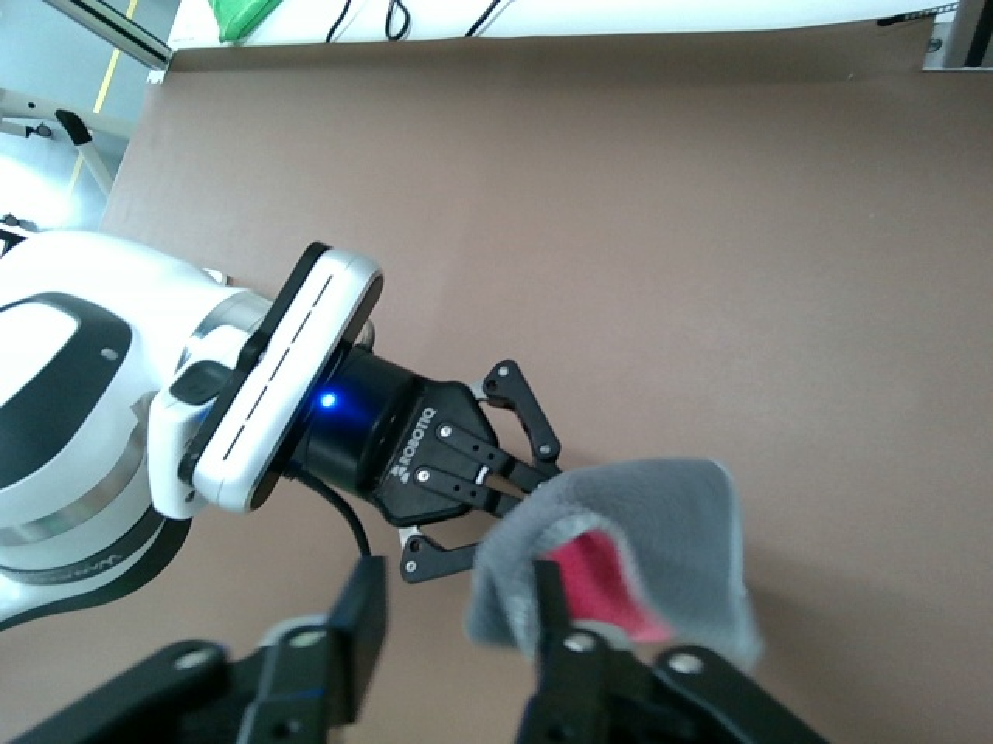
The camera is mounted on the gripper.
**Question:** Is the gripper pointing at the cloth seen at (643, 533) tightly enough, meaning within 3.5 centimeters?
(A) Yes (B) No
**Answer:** B

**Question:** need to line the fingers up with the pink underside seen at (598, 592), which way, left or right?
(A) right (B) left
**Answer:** A

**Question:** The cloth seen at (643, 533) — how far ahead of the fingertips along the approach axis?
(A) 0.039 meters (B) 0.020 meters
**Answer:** A

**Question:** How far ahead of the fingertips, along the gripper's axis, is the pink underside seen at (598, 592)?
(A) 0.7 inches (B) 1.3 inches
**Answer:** B

